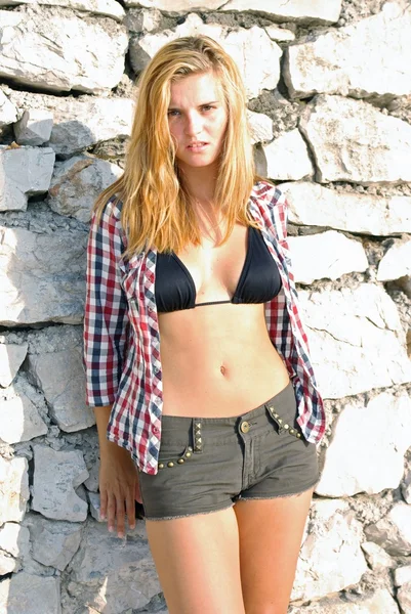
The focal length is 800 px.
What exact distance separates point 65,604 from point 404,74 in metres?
2.24

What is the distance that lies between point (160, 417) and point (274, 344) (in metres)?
0.57

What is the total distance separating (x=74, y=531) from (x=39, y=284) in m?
0.82

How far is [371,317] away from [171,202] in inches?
38.6

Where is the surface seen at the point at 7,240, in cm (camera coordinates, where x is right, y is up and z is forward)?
(-61, 20, 249)

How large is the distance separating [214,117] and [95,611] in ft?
5.51

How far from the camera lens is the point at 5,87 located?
2.52m

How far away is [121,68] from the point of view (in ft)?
8.65

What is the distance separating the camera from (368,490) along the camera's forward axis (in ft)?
9.90

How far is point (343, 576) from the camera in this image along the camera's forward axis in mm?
3002

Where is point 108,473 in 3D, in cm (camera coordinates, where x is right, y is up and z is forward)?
(-31, -54, 259)

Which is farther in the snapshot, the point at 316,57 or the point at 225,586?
the point at 316,57

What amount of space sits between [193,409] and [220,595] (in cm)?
52

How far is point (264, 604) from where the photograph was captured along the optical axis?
8.16ft

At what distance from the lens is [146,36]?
2.64m

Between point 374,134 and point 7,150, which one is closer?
point 7,150

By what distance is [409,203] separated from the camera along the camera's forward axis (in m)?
3.07

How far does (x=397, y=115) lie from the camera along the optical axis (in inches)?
120

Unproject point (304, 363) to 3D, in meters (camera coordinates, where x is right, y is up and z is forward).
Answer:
(0.33, -0.19, 2.63)

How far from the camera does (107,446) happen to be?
8.45 feet

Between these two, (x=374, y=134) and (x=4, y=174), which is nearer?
(x=4, y=174)
